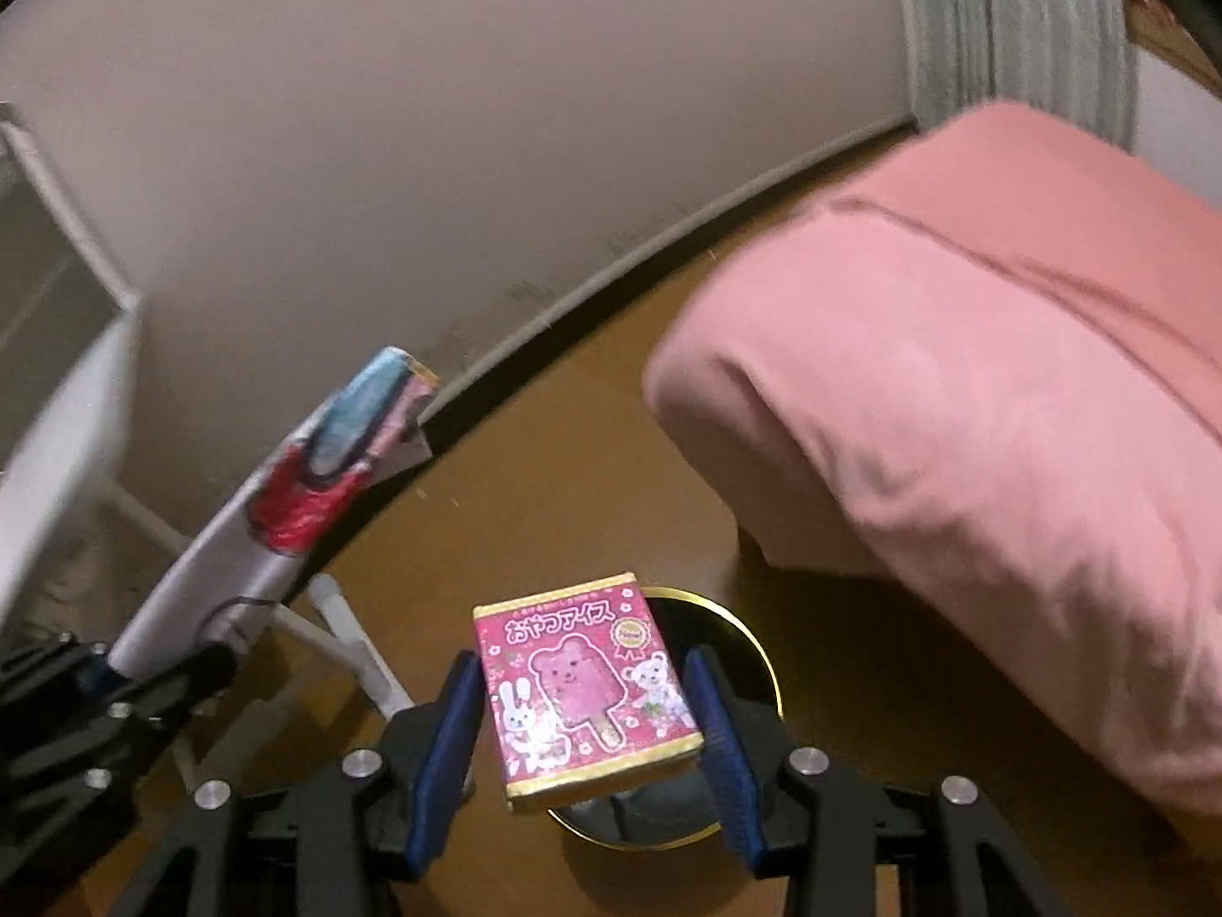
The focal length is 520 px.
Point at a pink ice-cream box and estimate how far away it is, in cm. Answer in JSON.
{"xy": [584, 686], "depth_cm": 9.8}
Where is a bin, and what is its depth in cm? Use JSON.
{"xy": [741, 639], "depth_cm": 42.4}
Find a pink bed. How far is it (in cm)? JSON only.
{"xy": [1009, 388], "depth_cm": 28.2}
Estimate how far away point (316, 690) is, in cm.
76.0
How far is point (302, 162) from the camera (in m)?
0.499
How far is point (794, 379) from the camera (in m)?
0.319
